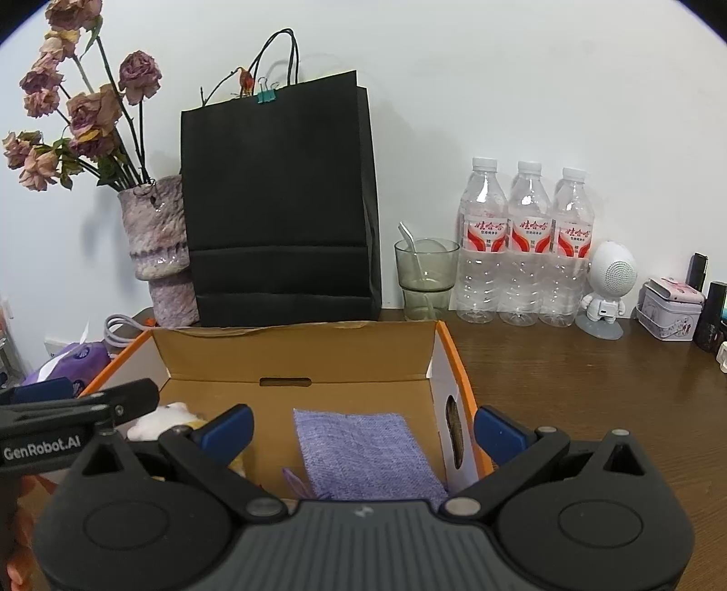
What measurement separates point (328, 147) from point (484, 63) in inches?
10.09

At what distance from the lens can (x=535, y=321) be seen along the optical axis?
449mm

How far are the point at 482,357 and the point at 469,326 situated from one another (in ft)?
0.248

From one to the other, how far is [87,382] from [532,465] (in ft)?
1.372

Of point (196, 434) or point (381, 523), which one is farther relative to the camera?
point (196, 434)

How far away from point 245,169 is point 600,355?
0.506m

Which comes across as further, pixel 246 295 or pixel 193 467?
pixel 246 295

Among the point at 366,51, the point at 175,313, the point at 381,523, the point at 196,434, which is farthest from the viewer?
the point at 175,313

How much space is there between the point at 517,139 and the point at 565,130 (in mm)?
77

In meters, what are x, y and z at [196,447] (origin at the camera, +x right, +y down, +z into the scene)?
(-0.044, 0.031, 0.076)

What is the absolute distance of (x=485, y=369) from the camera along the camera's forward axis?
36.4 cm

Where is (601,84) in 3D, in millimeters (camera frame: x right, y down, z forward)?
(339, -349, 297)

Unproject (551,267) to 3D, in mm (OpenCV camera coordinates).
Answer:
(249, -80, 400)

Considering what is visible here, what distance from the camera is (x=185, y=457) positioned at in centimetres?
7.0

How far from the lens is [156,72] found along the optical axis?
25.8 centimetres

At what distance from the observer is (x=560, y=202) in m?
0.372

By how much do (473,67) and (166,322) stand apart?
0.594 metres

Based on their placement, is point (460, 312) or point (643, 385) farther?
point (460, 312)

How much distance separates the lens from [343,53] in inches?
13.98

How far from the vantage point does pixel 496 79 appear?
0.339 metres

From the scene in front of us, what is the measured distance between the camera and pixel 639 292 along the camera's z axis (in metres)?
0.432

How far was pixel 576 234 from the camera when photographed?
1.207 ft

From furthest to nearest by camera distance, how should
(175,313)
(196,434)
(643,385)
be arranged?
(175,313) → (643,385) → (196,434)
